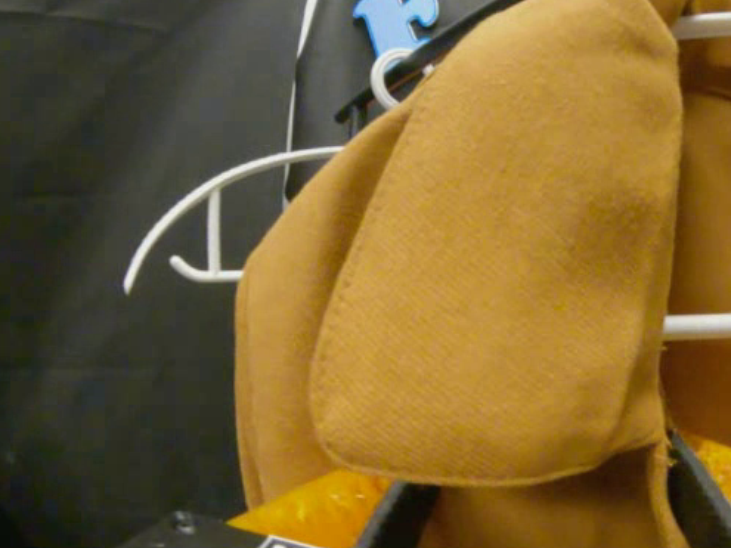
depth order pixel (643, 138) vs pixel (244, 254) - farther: pixel (244, 254)
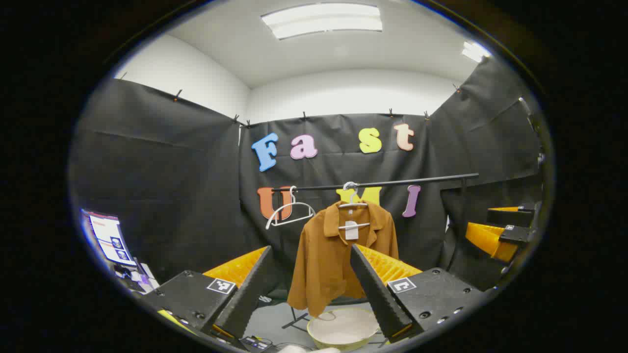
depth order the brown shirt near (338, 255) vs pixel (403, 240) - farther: pixel (403, 240)
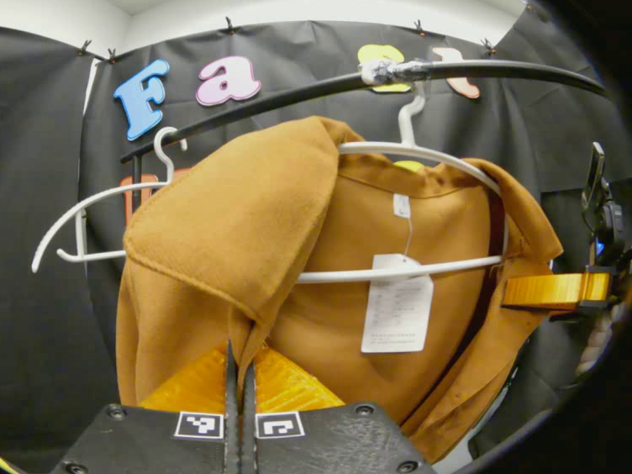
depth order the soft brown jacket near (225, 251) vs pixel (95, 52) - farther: pixel (95, 52)
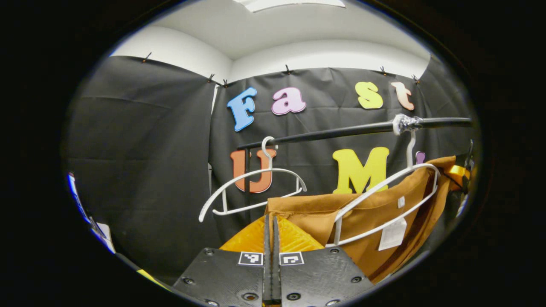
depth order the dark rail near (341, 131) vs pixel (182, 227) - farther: pixel (182, 227)
